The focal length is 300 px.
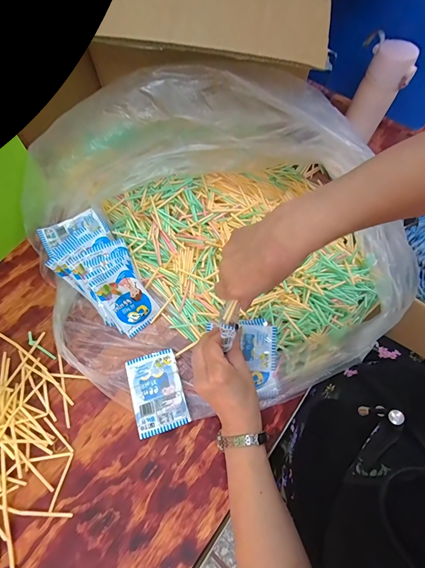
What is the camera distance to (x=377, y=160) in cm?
23.9

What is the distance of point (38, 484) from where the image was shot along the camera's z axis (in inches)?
15.15

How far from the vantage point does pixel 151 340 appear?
0.462 m

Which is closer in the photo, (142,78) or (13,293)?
(142,78)

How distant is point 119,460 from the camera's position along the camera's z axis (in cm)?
40.0

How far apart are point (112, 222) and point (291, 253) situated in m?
0.380

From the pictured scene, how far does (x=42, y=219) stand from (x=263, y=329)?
408 mm

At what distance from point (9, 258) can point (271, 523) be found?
0.551 m

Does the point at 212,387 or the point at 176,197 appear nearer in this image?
the point at 212,387

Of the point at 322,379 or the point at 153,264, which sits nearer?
the point at 322,379

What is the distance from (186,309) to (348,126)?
385 millimetres

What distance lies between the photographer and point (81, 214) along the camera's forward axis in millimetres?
522

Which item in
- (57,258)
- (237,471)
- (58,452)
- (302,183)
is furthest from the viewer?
(302,183)

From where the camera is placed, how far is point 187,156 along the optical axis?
469 millimetres

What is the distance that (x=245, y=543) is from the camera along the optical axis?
0.285m

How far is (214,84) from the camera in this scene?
412 millimetres

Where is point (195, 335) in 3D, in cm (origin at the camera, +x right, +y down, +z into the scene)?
(-2.6, 8.0, 45.8)

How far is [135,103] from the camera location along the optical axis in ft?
1.323

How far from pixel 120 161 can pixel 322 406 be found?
0.463m

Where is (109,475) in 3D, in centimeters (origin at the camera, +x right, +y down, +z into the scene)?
(-13.7, 25.3, 39.3)

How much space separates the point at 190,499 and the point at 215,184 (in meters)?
0.470

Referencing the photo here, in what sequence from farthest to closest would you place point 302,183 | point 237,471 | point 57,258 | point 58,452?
1. point 302,183
2. point 57,258
3. point 58,452
4. point 237,471

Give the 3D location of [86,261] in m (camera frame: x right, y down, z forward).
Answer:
(-0.197, -0.035, 0.465)
